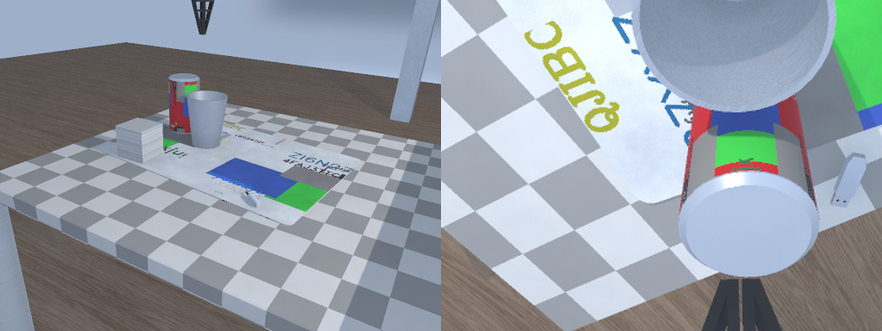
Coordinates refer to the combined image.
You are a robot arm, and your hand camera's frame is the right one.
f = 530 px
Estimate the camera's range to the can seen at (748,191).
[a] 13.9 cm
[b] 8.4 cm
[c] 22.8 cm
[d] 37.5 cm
[c]
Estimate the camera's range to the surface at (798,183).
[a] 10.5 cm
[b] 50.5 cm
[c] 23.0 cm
[c]
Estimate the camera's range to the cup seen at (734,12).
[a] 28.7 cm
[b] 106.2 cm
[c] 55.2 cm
[a]
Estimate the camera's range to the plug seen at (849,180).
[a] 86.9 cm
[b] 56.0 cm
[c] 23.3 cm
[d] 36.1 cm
[d]
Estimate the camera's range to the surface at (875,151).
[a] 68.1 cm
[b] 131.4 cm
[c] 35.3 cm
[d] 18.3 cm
[c]
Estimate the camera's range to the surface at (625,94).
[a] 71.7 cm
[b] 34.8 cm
[b]
